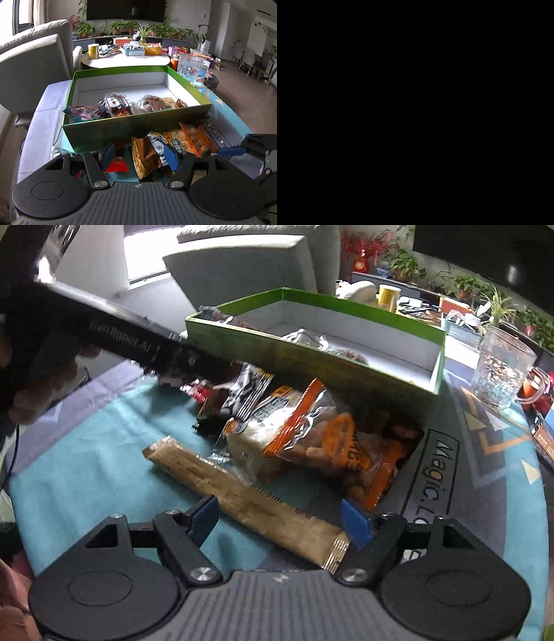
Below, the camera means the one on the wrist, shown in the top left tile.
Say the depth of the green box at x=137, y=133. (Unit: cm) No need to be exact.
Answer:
Approximately 22 cm.
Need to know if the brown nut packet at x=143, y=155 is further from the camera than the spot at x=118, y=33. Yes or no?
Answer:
No.
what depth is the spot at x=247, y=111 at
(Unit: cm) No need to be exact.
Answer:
Approximately 142 cm.
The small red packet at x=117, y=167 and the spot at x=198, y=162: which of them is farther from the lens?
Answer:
The small red packet at x=117, y=167.
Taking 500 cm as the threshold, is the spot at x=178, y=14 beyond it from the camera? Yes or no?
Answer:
No.
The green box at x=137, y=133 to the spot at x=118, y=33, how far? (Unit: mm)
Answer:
Approximately 2455 mm.
